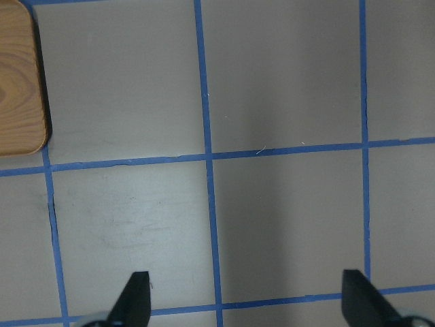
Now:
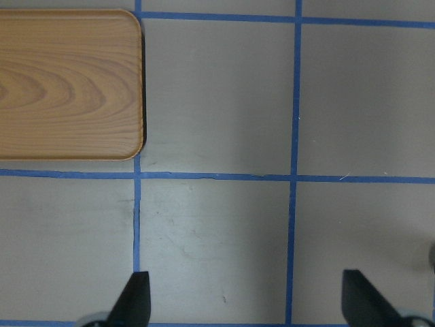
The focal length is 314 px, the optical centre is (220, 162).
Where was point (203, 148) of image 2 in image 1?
[112, 135]
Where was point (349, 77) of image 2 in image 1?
[255, 47]
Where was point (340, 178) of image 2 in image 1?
[257, 152]
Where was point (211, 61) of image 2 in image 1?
[110, 43]
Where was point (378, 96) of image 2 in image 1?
[287, 64]
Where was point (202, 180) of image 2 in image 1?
[114, 167]
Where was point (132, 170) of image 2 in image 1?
[41, 164]
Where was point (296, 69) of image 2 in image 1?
[199, 44]
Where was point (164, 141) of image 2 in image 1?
[70, 131]
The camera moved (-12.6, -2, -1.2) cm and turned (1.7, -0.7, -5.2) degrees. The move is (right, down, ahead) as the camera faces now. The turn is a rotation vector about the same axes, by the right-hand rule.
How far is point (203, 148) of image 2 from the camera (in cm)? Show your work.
Same point in image 1: (112, 135)
Lens distortion: small
With the camera's turn undone = (112, 135) rotated by (-1.7, 0.7, 5.2) degrees = (119, 135)
Shift in x = 119 − 203 = -84 px
Pixels from centre = 119 − 220 = -101 px
Depth = (focal length × move right − pixels from centre × move ahead) / shift = (314 × (-12.6) − (-101) × (-1.2)) / (-84) = (-3956.4 − 121.2) / (-84) = -4077.6 / (-84) = 48.5 cm
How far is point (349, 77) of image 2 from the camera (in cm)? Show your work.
Same point in image 1: (255, 47)
Lens distortion: small
With the camera's turn undone = (255, 47) rotated by (-1.7, 0.7, 5.2) degrees = (268, 61)
Shift in x = 268 − 349 = -81 px
Pixels from centre = 268 − 220 = 48 px
Depth = (focal length × move right − pixels from centre × move ahead) / shift = (314 × (-12.6) − 48 × (-1.2)) / (-81) = (-3956.4 − (-57.6)) / (-81) = -3898.8 / (-81) = 48.1 cm
